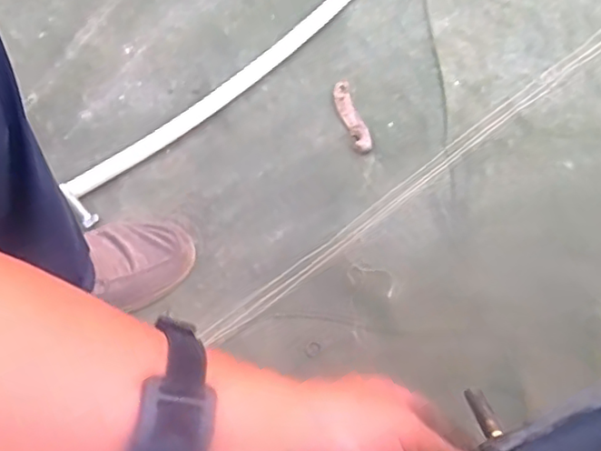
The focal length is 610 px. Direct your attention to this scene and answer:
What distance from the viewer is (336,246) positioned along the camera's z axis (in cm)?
69.3

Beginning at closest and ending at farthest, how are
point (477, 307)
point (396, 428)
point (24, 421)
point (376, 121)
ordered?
point (24, 421) → point (396, 428) → point (477, 307) → point (376, 121)

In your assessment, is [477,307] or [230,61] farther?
[230,61]

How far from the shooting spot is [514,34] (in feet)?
2.543

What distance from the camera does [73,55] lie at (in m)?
0.770

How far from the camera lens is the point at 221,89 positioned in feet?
2.437

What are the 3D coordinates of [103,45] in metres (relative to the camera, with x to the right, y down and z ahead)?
(-0.251, -0.229, 0.777)

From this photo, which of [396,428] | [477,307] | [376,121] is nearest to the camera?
[396,428]

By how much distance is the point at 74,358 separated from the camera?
0.886 ft

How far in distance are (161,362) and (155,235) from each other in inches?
15.77

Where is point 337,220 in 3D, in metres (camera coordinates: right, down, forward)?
(0.042, -0.006, 0.704)

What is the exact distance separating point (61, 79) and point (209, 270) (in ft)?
1.030

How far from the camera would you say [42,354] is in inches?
10.39

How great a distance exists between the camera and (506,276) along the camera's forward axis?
0.677 m

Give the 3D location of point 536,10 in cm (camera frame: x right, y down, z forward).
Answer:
(30.2, -27.6, 78.5)

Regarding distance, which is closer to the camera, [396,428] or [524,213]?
[396,428]

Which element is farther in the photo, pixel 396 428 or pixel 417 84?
pixel 417 84

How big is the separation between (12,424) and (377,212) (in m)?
0.502

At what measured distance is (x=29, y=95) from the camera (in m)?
0.760

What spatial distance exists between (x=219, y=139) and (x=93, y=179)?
0.154m

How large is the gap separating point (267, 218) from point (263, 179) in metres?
0.049

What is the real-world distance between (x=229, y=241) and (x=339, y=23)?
31.7 cm

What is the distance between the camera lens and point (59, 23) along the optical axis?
30.45 inches
